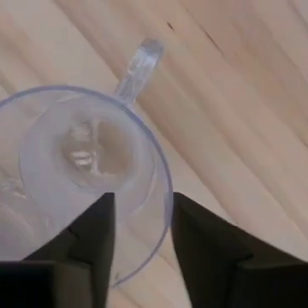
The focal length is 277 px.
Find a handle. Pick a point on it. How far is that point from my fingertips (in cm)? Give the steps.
Where the fingertips would meet: pixel (147, 203), depth ~ 10.9 cm
Handle: pixel (139, 63), depth ~ 16.2 cm
Ahead = object depth - fingertip depth = 16.2 - 10.9 = 5.3 cm
Right of the fingertips ~ 0.1 cm
Down from the fingertips ~ -7.3 cm
Distance = sqrt(ahead**2 + right**2 + down**2) = sqrt(5.3**2 + 0.1**2 + (-7.3)**2) = 9.0 cm
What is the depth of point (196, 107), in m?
0.17
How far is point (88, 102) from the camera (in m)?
0.17
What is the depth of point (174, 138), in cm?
17.0
